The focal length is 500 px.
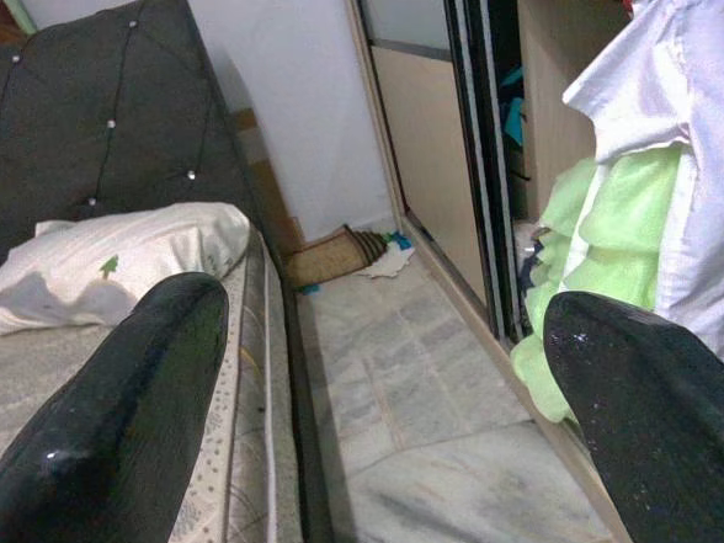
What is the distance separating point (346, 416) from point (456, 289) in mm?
462

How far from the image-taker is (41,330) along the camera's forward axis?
109.4 cm

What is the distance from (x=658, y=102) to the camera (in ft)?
1.888

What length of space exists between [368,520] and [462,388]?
376mm

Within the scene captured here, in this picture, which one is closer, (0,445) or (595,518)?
(0,445)

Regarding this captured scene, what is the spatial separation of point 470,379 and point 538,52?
717 millimetres

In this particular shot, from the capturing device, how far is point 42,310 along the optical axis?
3.421 feet

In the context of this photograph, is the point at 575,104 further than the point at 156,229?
No

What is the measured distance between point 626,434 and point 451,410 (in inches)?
43.00

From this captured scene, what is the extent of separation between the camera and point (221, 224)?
1.073 m

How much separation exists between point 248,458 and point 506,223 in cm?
65.2

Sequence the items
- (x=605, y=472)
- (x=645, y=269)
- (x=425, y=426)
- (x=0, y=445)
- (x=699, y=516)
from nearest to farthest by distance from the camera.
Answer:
(x=699, y=516), (x=605, y=472), (x=645, y=269), (x=0, y=445), (x=425, y=426)

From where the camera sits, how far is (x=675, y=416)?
0.065m

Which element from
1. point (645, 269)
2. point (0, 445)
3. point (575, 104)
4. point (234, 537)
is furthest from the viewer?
point (0, 445)

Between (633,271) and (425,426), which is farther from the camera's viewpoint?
(425,426)

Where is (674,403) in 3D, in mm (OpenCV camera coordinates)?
(41, 17, 65)

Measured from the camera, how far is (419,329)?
140.0cm

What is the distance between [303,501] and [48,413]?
0.820m

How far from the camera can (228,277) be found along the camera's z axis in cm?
107.9

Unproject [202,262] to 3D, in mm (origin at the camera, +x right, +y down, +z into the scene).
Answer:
(-327, -17, 1017)

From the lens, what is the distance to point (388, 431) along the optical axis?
1.110 meters

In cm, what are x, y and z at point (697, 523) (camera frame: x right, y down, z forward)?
(4.2, 3.2, 6.3)

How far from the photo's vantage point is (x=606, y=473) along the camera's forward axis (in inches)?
3.29
